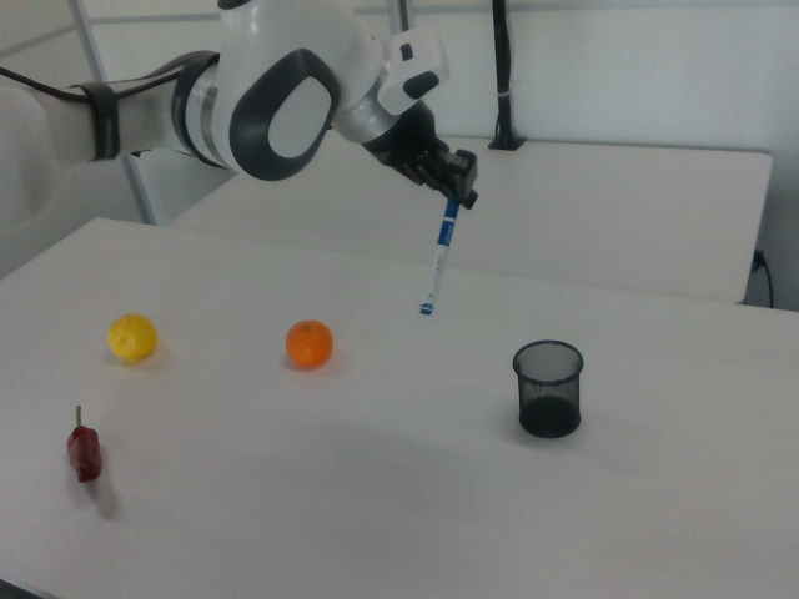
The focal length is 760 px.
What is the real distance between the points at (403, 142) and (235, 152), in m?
0.186
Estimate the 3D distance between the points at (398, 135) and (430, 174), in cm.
7.6
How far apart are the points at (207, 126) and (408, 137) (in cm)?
20.1
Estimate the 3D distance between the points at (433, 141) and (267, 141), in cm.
20.6
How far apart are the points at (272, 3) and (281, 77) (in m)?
0.057
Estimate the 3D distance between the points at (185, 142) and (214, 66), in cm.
7.4
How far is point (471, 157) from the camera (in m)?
0.774
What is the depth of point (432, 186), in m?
0.855
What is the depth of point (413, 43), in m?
0.708
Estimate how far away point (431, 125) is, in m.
0.762
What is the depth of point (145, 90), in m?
0.671
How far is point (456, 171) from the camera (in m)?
0.774
